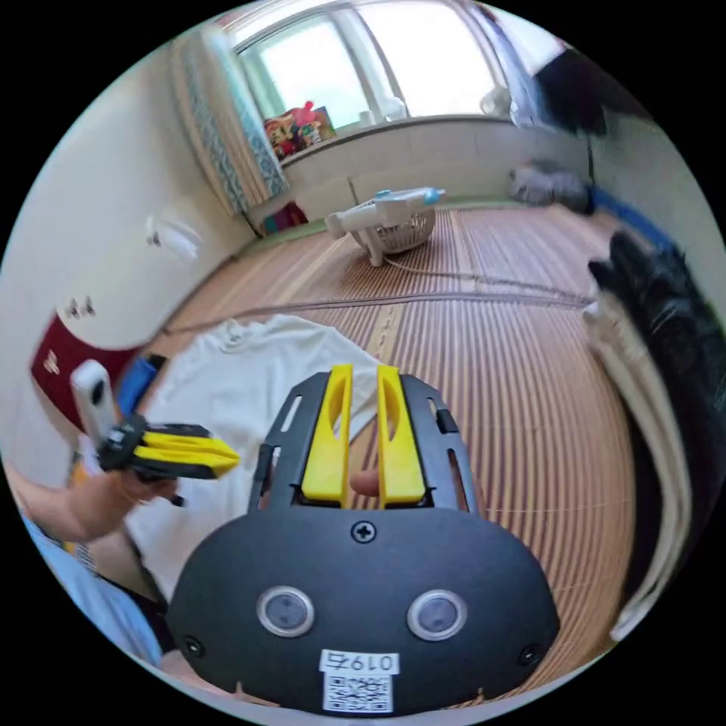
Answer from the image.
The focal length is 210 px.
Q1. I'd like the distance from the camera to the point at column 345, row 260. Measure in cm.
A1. 67.8

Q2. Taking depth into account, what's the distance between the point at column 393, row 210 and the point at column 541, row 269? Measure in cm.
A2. 38.1

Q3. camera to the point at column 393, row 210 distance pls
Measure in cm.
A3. 42.4

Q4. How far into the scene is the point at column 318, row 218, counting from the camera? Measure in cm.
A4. 138.1

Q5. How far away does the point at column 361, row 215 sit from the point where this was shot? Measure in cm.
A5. 48.3

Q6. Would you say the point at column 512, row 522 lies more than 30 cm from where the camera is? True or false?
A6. false

